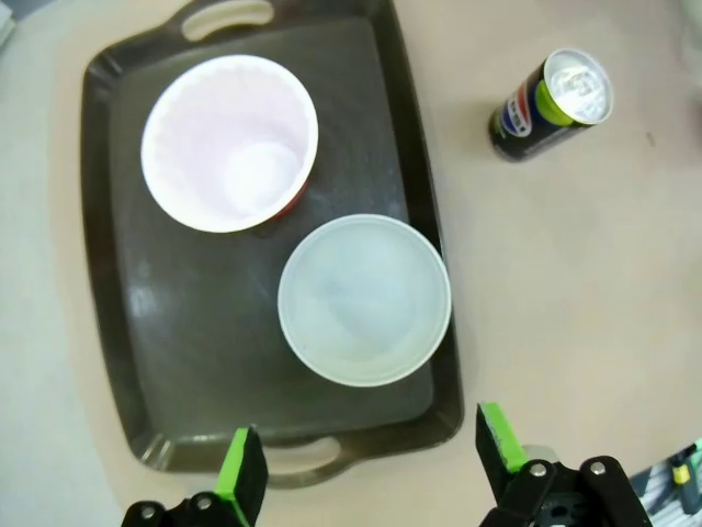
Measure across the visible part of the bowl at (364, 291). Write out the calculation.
Physical span ≈ 12.2 cm
Opposite edges: (364, 214), (364, 385)
Span in pixels = 385 - 214 = 171 px
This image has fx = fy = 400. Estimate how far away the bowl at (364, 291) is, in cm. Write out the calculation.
Distance from the camera = focal length · physical span / span in pixels = 400 · 12.2 / 171 = 28.5 cm
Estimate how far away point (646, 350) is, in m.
0.359
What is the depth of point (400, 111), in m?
0.300
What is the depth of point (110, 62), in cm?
27.9
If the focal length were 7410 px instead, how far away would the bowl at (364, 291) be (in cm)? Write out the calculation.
Distance from the camera = focal length · physical span / span in pixels = 7410 · 12.2 / 171 = 528.7 cm
